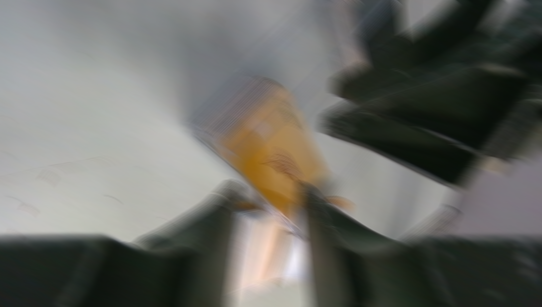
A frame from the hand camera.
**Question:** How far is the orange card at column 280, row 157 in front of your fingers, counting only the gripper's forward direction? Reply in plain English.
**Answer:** The approach-axis offset between the TCP and the orange card at column 280, row 157 is 3.8 cm.

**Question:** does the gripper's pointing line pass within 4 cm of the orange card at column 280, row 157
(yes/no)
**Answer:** yes

